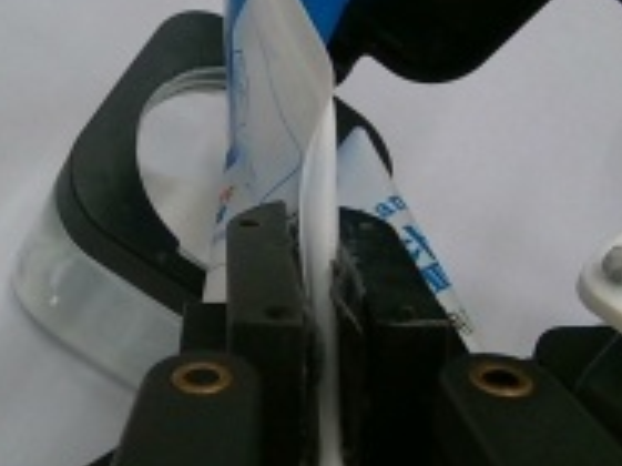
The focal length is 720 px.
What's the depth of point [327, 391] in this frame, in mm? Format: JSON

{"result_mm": 93}

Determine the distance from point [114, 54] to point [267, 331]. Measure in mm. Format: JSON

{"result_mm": 213}

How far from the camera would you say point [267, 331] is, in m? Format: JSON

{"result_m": 0.081}

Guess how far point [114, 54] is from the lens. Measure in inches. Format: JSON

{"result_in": 10.5}

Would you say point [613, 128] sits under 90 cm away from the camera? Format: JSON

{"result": true}

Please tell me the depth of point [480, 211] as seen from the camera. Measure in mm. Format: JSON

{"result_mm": 335}

